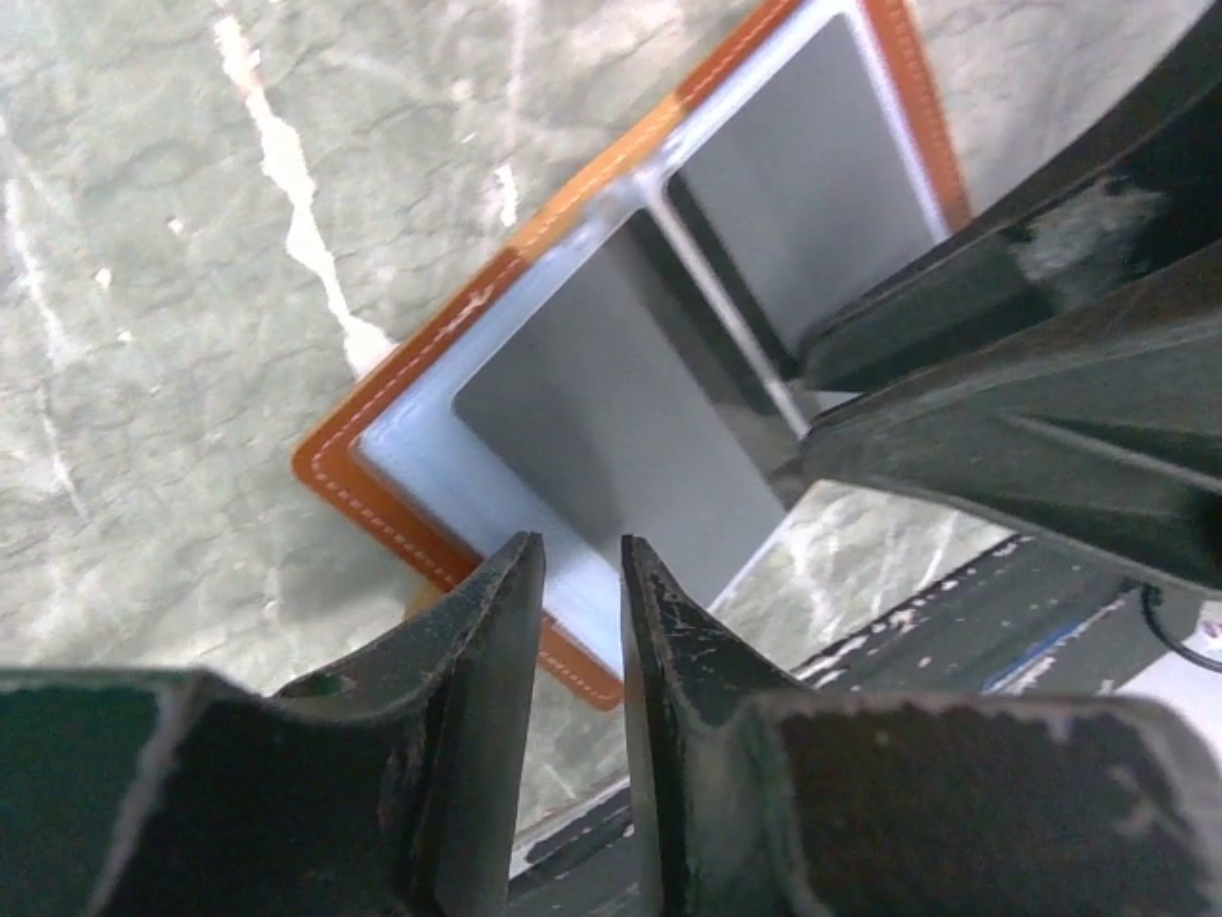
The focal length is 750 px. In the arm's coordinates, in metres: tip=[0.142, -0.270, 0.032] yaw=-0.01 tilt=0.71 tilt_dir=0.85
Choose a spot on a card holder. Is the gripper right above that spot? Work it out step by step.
Card holder: at (659, 430)
Going straight down, the gripper lands at: (582, 530)
Gap right in the picture: about 0.018 m
Gap up in the picture: about 0.020 m
Picture right, in the arm's axes = (cos(yaw), sin(yaw)) = (cos(-0.01), sin(-0.01)) = (1.000, -0.010)
Picture up, in the arm's axes = (-sin(yaw), cos(yaw)) = (0.010, 1.000)
Move = gap right * picture right + gap up * picture up = 0.018 * (1.000, -0.010) + 0.020 * (0.010, 1.000) = (0.018, 0.020) m
New position = tip + move = (0.142, -0.270) + (0.018, 0.020) = (0.160, -0.250) m
Length of the move = sqrt(0.018^2 + 0.020^2) = 0.027 m
Lined up (within 0.02 m)? 0.027 >= 0.02, so no
